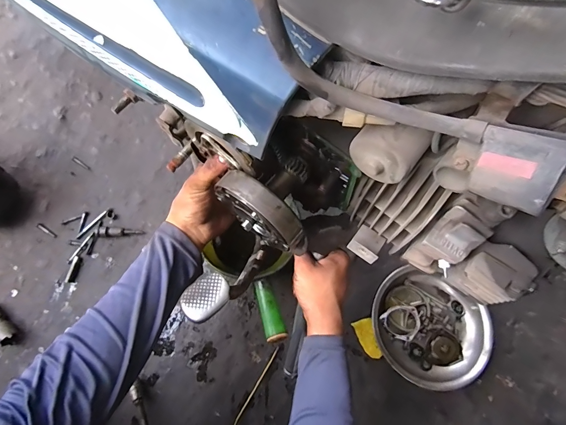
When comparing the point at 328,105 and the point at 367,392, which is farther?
the point at 367,392

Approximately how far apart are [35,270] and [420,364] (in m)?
0.745

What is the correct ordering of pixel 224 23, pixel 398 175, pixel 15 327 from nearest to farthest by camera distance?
pixel 224 23, pixel 398 175, pixel 15 327

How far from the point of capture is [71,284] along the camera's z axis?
0.584 m

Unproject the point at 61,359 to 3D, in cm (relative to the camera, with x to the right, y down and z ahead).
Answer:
(-20.7, 13.7, 28.5)

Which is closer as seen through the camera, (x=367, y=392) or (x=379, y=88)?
(x=379, y=88)

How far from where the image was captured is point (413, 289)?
0.630 meters

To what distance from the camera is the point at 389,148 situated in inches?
9.46

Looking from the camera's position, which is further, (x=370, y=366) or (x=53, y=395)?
(x=370, y=366)

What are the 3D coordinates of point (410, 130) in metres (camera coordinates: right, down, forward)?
(0.092, -0.060, 0.243)

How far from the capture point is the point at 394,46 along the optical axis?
18.0cm

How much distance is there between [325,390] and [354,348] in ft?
0.880

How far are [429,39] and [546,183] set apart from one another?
9.6 centimetres

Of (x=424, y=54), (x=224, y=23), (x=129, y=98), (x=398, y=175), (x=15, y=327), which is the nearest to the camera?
(x=424, y=54)

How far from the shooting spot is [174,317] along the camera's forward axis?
1.909 ft

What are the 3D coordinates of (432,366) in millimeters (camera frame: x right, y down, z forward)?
(268, 278, 603)

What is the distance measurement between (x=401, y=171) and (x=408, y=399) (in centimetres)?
49.6

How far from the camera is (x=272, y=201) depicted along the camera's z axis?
1.000 ft

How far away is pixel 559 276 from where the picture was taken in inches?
27.68

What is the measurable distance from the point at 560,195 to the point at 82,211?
0.710 metres

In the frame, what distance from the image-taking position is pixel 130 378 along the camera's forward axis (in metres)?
0.319

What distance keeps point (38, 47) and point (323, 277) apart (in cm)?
85.1

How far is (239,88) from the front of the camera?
8.28 inches
